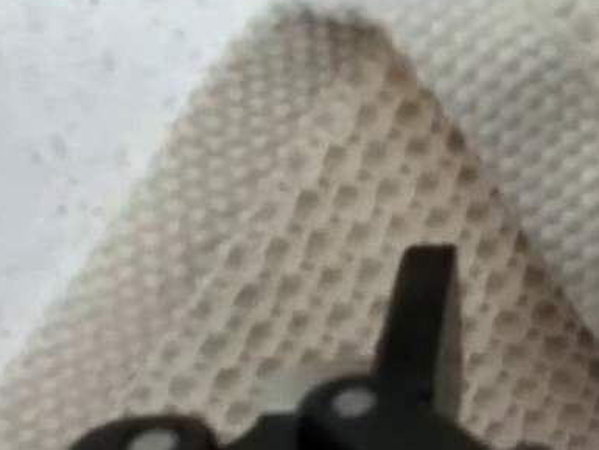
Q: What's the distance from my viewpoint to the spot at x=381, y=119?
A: Close to 16.6 centimetres.
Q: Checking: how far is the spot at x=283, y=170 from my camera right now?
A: It's about 16.9 centimetres away.
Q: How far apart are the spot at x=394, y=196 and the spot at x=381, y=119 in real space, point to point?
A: Somewhere around 1.2 centimetres.
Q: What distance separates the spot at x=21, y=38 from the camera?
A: That's 17.4 centimetres.
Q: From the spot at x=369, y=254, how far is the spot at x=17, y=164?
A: Estimated: 5.2 centimetres.
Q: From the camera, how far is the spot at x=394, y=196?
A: Its depth is about 16.8 centimetres.
